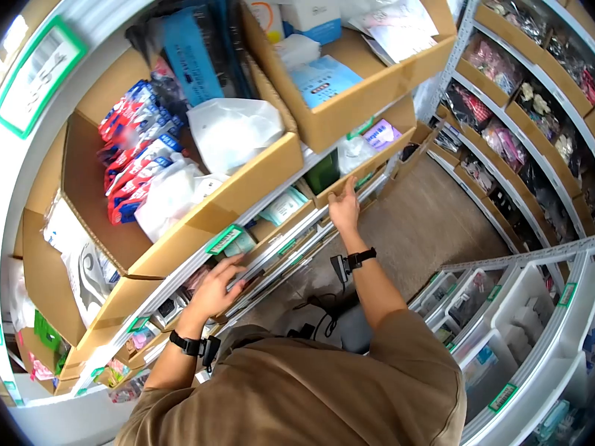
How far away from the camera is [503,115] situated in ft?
2.292

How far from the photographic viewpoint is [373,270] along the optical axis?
47.9 centimetres

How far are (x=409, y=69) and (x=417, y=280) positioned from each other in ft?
4.913

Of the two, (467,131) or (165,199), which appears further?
(467,131)

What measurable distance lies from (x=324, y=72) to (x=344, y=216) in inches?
12.95

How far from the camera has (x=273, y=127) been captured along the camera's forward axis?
0.779ft

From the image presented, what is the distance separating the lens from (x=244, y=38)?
0.651ft

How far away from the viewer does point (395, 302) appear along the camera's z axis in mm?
432

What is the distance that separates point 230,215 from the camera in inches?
12.77

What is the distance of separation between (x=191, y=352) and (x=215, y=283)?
0.522 feet

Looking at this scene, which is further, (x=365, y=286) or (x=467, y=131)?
(x=467, y=131)

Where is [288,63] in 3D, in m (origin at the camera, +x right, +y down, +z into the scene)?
(-0.021, -0.310, 0.367)

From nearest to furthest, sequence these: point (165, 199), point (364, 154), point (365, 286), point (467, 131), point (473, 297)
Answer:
point (165, 199), point (365, 286), point (364, 154), point (473, 297), point (467, 131)

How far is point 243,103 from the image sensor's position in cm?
24.2

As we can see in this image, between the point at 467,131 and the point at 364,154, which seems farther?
the point at 467,131

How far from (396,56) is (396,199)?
148.6 centimetres

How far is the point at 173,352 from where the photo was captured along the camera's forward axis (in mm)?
344

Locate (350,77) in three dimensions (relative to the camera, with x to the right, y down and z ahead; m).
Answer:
(0.098, -0.275, 0.362)

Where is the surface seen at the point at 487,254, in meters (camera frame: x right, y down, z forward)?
(1.702, 0.289, 1.523)

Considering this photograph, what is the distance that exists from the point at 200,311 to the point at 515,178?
166.5 cm

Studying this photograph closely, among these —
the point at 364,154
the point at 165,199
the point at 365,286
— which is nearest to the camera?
the point at 165,199

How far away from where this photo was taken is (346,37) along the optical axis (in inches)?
15.74

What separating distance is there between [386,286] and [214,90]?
47.0 centimetres
